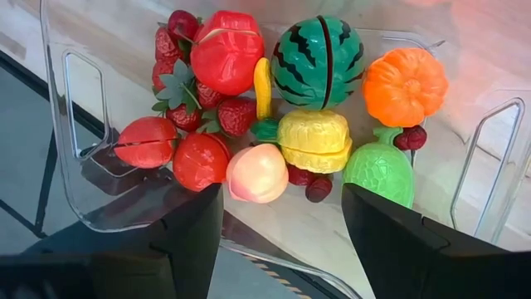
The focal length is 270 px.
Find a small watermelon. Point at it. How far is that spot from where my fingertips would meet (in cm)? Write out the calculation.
Where the fingertips would meet: at (291, 194), depth ≈ 10.9 cm
Small watermelon: at (318, 61), depth ≈ 16.1 cm
Forward = object depth - fingertip depth = 16.1 - 10.9 = 5.2 cm
Right of the fingertips ≈ 2.1 cm
Down from the fingertips ≈ -7.0 cm
Straight-line distance = √(forward² + right² + down²) = √(5.2² + 2.1² + (-7.0)²) = 9.0 cm
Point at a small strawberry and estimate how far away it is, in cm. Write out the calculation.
Location: (410, 140)
Edge pixels: (395, 137), (426, 137)
Size in the image = 426 - 395 = 31 px
Physical size ≈ 2.1 cm
Distance from the camera = focal length × physical size / size in the image = 270 × 2.1 / 31 = 18.3 cm
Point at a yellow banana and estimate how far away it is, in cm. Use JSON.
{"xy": [262, 78], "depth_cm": 19.1}
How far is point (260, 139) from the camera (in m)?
0.21
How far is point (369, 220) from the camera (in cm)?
8.5
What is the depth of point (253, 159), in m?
0.20
